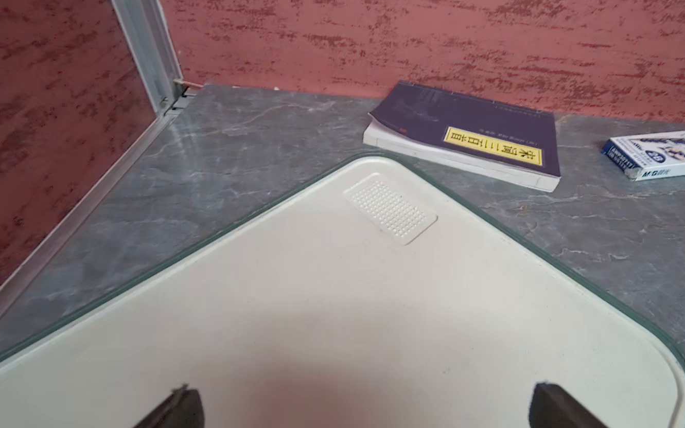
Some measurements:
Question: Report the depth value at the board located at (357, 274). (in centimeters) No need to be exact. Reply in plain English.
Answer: From the viewpoint of this photo, the board located at (357, 274) is 24 centimeters away.

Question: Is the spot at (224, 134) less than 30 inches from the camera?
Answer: Yep.

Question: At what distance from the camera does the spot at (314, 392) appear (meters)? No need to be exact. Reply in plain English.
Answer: The z-distance from the camera to the spot at (314, 392) is 0.19 meters.

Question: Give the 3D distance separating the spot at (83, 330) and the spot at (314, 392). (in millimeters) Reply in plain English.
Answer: In the real scene, the spot at (83, 330) and the spot at (314, 392) are separated by 144 millimeters, point to point.

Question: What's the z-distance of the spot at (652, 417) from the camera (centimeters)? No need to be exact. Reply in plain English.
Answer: Relative to the camera, the spot at (652, 417) sits at a depth of 17 centimeters.

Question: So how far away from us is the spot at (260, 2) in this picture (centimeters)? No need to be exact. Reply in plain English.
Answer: From the lens, the spot at (260, 2) is about 40 centimeters away.

